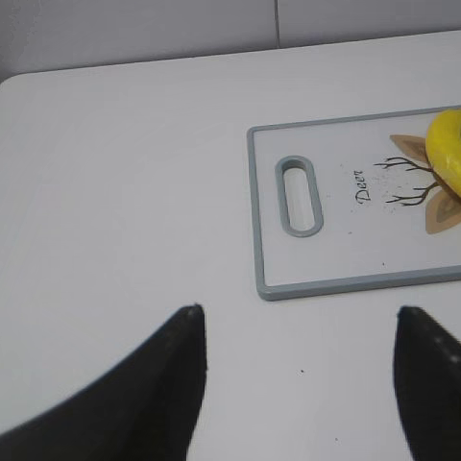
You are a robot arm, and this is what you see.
[INFO] fingertip-to-cutting board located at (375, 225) lateral offset: 74 mm right
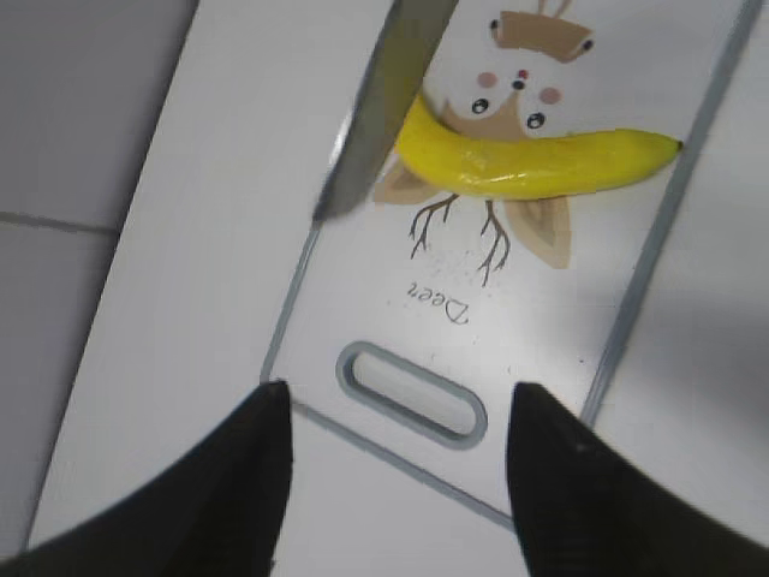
[INFO] fingertip-to-thin blade located at (375, 141) lateral offset: 13 mm left
